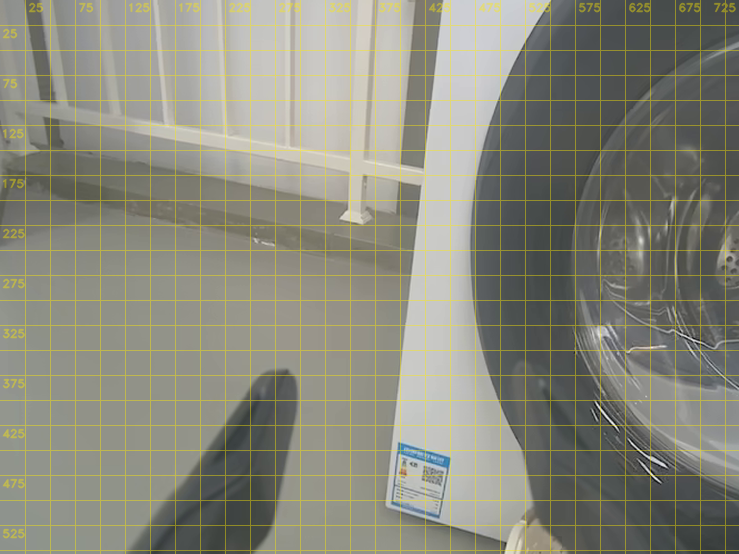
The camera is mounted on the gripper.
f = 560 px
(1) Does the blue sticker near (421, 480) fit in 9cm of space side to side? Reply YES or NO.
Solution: YES
